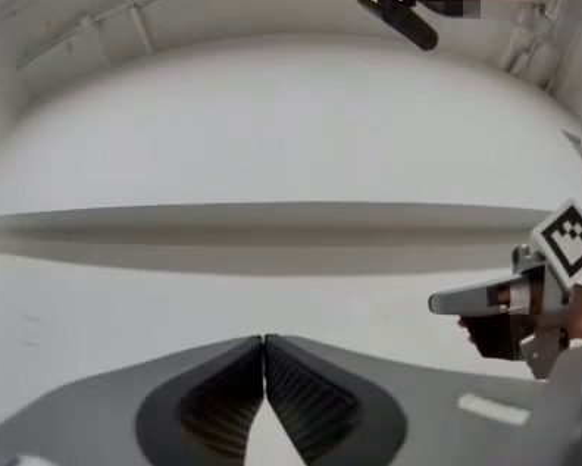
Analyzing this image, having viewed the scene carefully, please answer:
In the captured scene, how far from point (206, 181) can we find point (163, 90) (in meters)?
0.790

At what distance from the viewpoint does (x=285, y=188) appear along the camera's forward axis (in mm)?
599

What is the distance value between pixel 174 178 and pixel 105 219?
32.8 centimetres

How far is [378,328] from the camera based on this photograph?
0.590 metres

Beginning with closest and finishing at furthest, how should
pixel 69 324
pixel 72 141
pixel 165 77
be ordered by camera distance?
1. pixel 69 324
2. pixel 72 141
3. pixel 165 77

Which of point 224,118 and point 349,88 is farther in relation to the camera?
point 349,88

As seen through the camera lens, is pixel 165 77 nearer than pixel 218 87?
No

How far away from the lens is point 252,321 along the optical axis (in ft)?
1.928

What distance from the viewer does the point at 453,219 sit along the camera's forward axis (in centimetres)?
67.3

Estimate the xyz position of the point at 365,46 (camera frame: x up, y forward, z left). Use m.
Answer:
(1.229, 1.206, -0.537)

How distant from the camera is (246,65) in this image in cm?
101.5

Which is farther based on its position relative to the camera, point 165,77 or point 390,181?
point 165,77

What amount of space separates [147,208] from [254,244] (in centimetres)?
35.5

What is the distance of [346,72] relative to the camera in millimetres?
971

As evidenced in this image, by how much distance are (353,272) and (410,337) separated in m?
0.252

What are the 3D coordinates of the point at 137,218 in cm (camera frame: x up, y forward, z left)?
(4.9, 62.3, 50.5)

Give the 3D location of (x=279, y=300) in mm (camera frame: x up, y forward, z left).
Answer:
(-194, 619, 29)

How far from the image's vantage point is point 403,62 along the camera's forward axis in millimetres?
1103

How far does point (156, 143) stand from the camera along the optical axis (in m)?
0.700

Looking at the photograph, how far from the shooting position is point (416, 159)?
2.220ft

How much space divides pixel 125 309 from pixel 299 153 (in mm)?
749

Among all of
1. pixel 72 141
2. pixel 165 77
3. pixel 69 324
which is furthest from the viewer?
pixel 165 77

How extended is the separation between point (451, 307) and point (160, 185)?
2.388 ft
